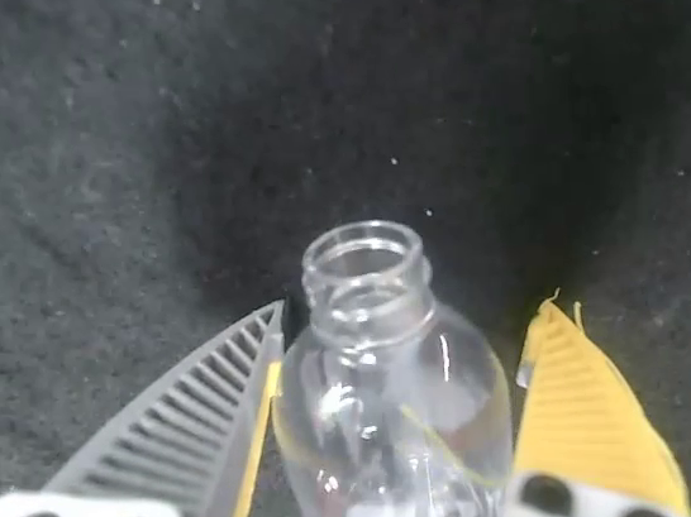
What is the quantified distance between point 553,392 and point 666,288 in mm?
42

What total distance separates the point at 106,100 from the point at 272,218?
3.4 centimetres

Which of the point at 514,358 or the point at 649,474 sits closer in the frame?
the point at 649,474

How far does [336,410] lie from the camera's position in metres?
0.11

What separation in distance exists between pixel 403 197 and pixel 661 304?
0.204 ft

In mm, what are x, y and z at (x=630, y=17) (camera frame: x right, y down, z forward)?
(47, -40, 93)

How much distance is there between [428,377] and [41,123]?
0.08m

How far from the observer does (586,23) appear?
3.67 inches

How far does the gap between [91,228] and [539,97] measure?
83mm

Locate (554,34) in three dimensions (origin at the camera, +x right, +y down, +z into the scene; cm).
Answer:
(3.4, -3.7, 9.4)

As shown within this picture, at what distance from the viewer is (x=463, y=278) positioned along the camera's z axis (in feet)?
0.38

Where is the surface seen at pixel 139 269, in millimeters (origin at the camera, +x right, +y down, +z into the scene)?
(-39, 2, 109)

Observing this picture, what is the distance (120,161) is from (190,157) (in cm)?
1.2

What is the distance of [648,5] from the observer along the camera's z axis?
0.09 metres

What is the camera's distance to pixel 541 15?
9.2 centimetres

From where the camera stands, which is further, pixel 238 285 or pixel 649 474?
pixel 238 285

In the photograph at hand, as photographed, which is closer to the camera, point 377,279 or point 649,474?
point 649,474

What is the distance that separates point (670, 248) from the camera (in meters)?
0.12

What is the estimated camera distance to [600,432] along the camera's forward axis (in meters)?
0.09

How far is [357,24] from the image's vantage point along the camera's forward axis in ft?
0.30

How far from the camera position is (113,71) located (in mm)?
91
